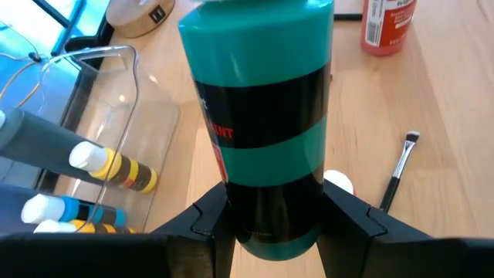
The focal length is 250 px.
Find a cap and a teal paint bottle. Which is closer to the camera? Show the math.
Cap: at (43, 208), depth ≈ 23.2 cm
Teal paint bottle: at (256, 42), depth ≈ 5.0 cm
Compare the depths: 5.0 < 23.2
Answer: teal paint bottle
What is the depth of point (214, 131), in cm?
6.8
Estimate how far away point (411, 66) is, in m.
0.283
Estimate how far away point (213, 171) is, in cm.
30.8
